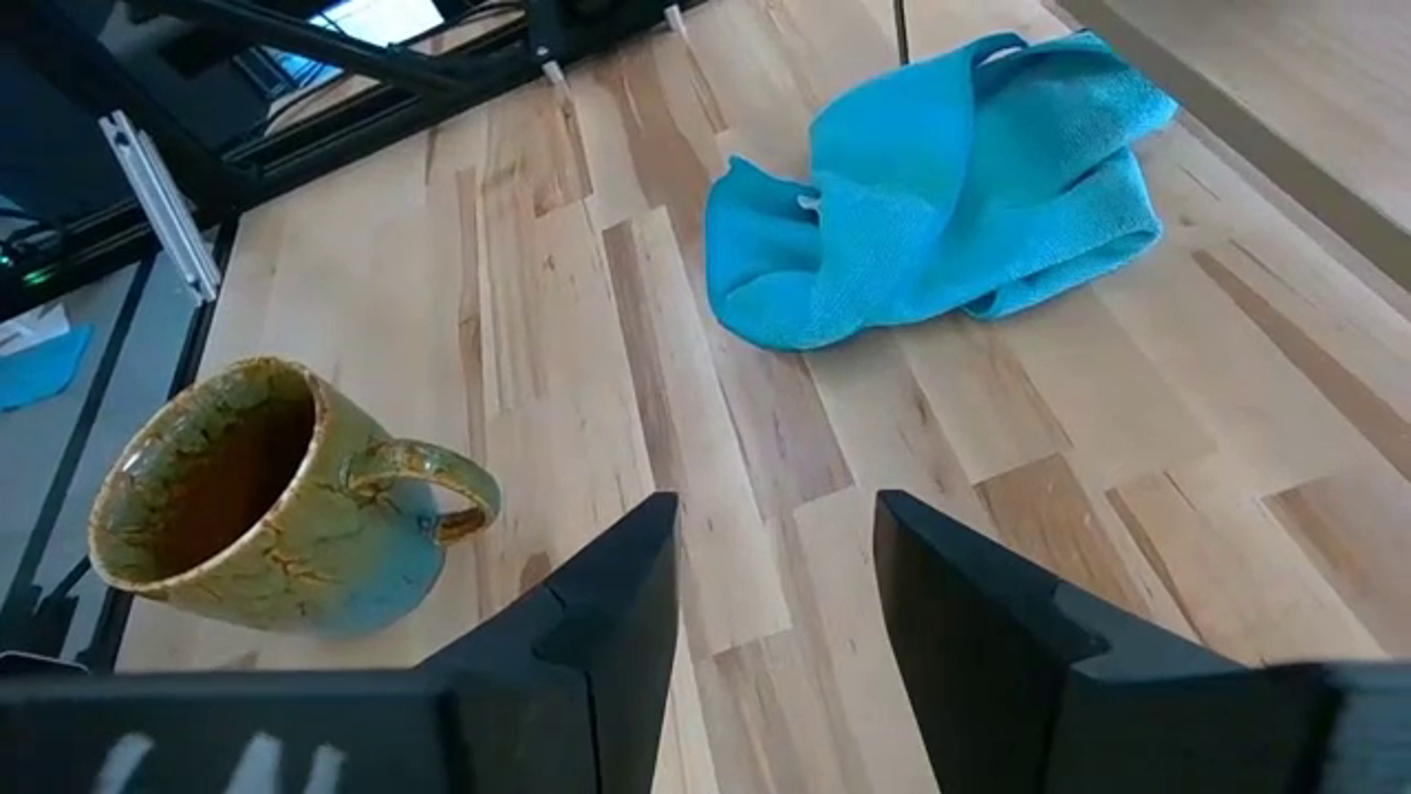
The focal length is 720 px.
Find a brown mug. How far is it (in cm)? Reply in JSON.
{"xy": [243, 497], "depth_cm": 32.5}
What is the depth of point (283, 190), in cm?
62.7
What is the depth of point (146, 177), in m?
0.556
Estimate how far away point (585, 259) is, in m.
0.452
